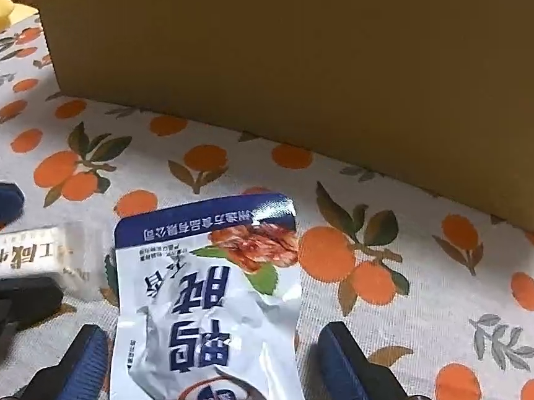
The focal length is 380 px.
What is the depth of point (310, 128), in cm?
17.7
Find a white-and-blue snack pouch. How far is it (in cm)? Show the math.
Pixel: (209, 275)
Opposite edges: (117, 330), (297, 320)
Apparent span = √((297 − 117)² + (330 − 320)²) = 180 px
Real span ≈ 5.8 cm
Distance from the camera = focal length × real span ÷ apparent span = 380 × 5.8 ÷ 180 = 12.2 cm
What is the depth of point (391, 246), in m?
0.149
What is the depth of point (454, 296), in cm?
13.2
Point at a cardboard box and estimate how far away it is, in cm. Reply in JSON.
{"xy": [392, 43], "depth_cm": 12.4}
